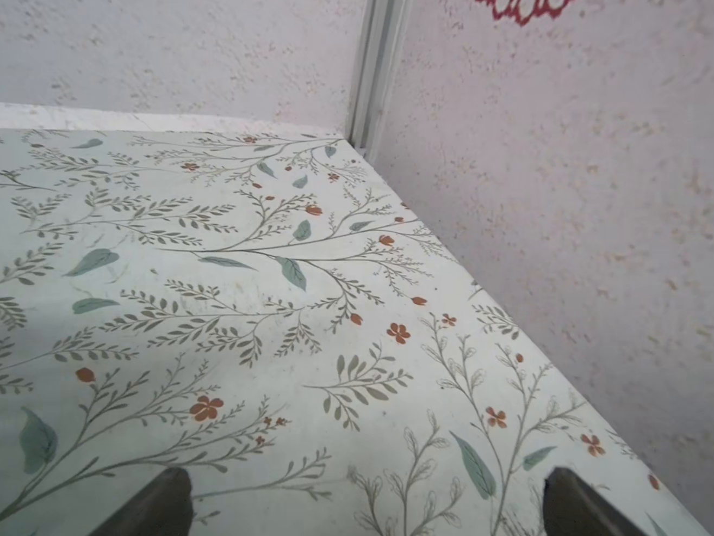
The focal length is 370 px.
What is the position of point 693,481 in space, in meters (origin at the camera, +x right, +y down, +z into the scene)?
(0.238, 0.141, 0.243)

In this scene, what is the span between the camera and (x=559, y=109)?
30.3cm

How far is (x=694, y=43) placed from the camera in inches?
8.73

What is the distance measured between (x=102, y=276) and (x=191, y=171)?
0.149 meters

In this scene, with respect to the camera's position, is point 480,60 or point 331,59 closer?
point 480,60

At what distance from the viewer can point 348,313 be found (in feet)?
0.860

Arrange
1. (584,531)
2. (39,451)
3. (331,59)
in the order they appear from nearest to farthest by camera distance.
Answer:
(584,531)
(39,451)
(331,59)

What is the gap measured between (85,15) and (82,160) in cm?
13.9

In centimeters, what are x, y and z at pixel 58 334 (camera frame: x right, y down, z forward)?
(-16.4, 3.5, 20.6)

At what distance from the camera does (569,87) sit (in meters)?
0.293

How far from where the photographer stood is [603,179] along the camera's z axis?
0.278 m

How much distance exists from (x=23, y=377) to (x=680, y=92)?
16.05 inches

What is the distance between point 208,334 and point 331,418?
9.0 centimetres

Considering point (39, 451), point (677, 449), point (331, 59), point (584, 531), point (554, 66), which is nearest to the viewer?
point (584, 531)

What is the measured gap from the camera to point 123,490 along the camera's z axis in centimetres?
15.8

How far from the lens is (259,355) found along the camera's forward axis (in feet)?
0.727

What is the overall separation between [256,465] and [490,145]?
0.337 metres

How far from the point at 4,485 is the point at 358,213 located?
0.960 feet

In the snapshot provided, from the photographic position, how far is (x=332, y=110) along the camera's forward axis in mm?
523

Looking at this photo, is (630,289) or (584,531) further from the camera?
(630,289)

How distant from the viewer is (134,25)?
1.259ft

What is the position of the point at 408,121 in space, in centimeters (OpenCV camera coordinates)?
(6.8, -17.8, 47.8)

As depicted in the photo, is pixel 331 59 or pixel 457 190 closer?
pixel 457 190
